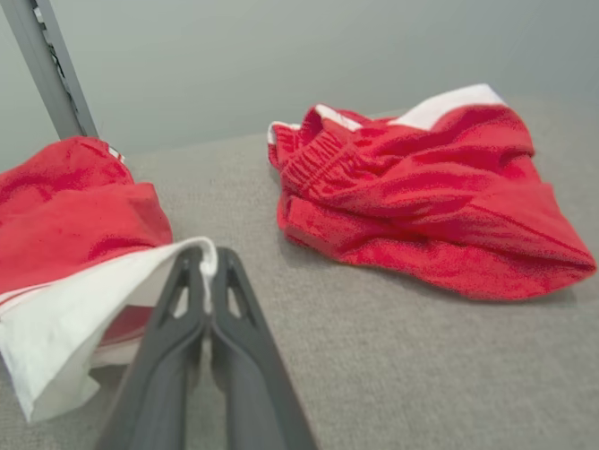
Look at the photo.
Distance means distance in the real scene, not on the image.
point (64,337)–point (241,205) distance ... 190 millimetres
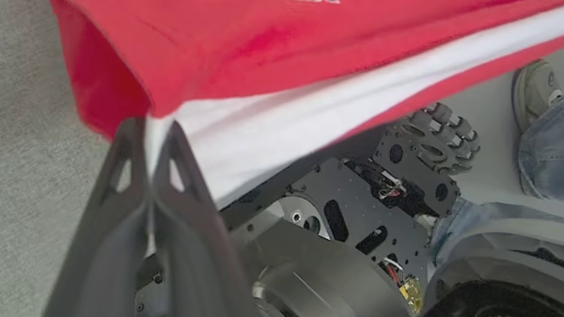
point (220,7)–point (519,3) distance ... 152 millimetres
